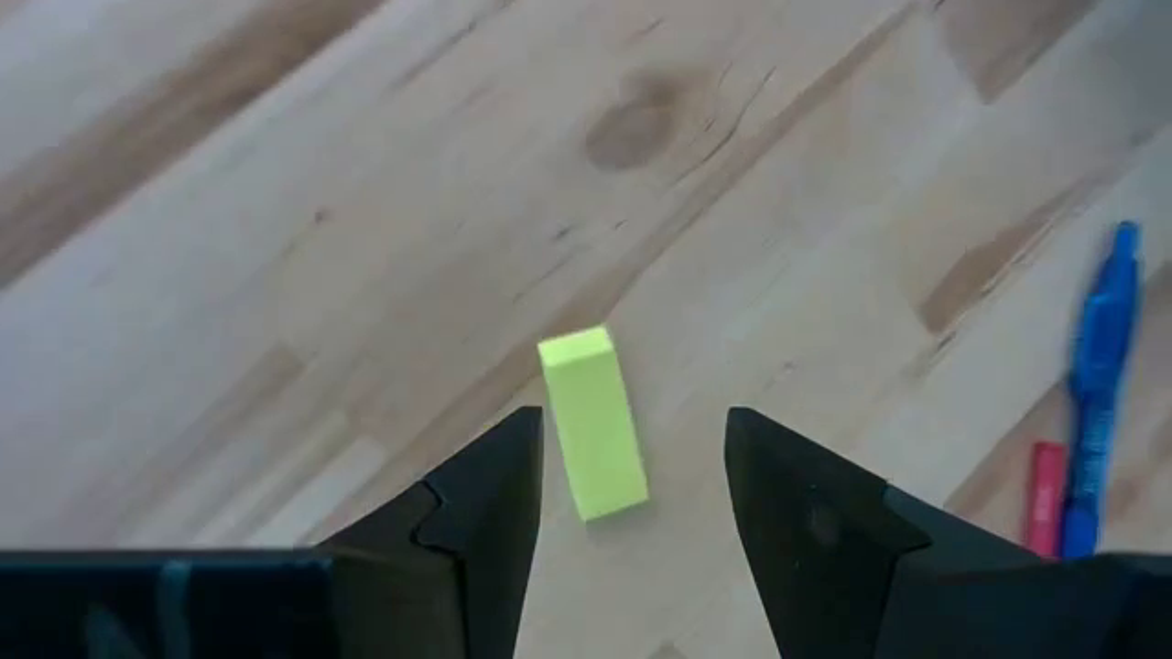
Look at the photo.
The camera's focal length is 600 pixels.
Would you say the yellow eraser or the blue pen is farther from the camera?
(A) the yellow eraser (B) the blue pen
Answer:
(B)
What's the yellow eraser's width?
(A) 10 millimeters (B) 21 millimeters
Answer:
(B)
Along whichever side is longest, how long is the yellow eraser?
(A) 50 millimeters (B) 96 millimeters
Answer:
(A)
